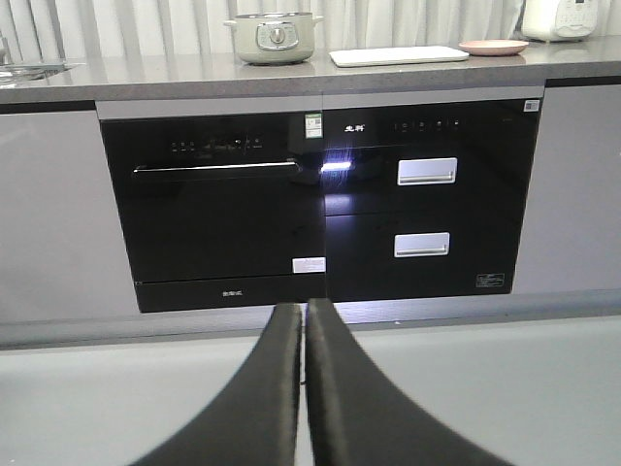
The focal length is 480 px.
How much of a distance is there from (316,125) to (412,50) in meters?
0.445

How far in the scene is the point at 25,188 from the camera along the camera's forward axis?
131.4cm

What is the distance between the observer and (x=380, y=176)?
1.354 m

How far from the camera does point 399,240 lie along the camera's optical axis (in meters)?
1.444

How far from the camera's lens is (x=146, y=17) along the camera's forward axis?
174.7 cm

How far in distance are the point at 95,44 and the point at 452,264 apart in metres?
1.485

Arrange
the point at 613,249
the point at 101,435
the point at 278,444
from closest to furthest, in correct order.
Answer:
the point at 278,444 < the point at 101,435 < the point at 613,249

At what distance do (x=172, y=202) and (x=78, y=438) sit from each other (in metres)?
0.641

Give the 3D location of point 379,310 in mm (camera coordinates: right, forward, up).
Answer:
(265, 1557, -317)

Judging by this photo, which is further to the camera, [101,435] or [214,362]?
[214,362]

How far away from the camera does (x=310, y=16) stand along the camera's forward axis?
140.6 centimetres

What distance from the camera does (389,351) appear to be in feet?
4.798

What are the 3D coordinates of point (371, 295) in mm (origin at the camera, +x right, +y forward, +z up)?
(232, 1527, -265)

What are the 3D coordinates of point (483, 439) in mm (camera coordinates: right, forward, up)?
(447, 1165, -546)

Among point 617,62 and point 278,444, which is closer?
point 278,444

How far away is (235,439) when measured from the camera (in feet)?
0.208

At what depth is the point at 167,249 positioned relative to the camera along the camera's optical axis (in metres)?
1.413

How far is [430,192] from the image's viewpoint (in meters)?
1.383

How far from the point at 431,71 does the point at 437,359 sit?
822mm

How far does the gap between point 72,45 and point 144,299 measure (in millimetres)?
991

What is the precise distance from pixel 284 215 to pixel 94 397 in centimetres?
73.0

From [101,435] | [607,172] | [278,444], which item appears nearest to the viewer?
[278,444]

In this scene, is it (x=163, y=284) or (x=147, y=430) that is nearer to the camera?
(x=147, y=430)
